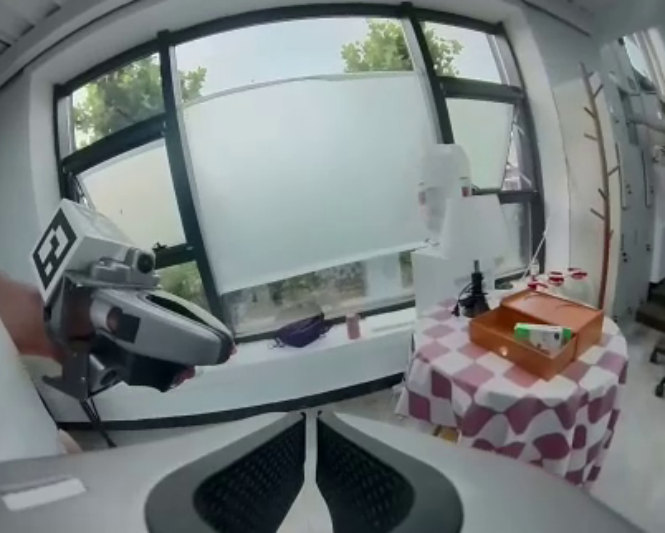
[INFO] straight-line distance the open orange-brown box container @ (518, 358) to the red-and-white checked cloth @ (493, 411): 0.4 ft
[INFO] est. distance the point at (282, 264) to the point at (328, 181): 2.0 ft
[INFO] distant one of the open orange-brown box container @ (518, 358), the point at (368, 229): the point at (368, 229)
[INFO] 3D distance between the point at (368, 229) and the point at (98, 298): 5.3 ft
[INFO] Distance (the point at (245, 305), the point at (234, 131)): 3.8 ft
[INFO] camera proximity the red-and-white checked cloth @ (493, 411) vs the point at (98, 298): the point at (98, 298)
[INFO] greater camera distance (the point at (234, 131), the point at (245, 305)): the point at (245, 305)
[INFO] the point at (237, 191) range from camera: 4.9 ft
